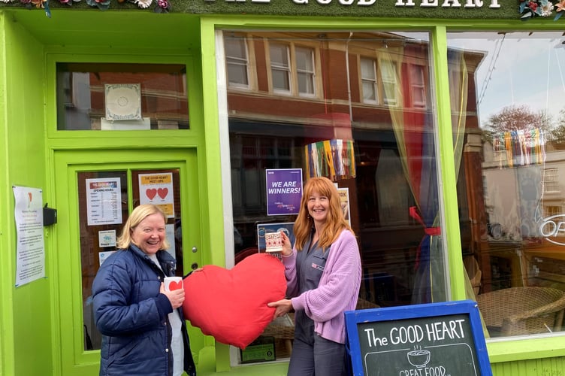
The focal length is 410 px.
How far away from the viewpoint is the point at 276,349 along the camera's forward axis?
296 cm

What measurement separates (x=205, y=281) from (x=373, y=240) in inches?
62.1

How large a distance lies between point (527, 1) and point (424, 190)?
1.58 m

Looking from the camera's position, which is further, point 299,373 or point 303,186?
point 303,186

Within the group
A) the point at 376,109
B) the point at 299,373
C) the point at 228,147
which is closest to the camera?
the point at 299,373

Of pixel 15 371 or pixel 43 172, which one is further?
pixel 43 172

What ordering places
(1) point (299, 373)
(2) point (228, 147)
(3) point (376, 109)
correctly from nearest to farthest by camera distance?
(1) point (299, 373), (2) point (228, 147), (3) point (376, 109)

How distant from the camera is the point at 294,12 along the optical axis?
284 centimetres

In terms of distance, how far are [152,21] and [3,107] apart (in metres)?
1.07

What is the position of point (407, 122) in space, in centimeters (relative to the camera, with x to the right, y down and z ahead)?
(100, -53, 331)

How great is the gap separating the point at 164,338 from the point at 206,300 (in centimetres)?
31

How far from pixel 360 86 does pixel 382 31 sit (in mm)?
448

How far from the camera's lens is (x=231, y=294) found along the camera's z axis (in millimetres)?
2318

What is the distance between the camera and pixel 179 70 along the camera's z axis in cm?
334

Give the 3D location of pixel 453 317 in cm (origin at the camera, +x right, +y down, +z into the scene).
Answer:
(94, 71, 228)

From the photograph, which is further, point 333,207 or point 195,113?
point 195,113

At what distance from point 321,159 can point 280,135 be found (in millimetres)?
387

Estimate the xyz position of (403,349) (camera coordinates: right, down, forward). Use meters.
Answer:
(0.65, 0.86, 2.21)

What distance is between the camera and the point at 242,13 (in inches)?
110

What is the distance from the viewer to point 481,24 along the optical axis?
312 centimetres

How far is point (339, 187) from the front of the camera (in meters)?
3.27

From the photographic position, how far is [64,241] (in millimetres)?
3045

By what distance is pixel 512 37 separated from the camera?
3.36m
